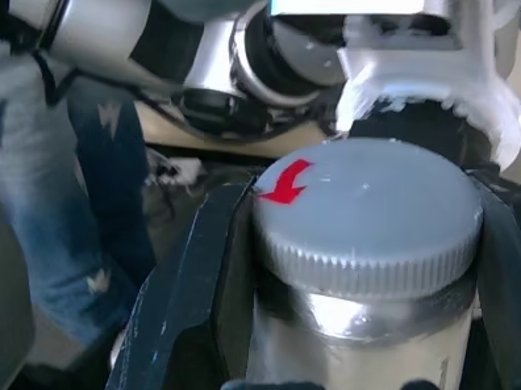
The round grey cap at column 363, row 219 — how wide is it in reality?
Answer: 1.9 inches
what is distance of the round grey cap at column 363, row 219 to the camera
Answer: 4.1 inches
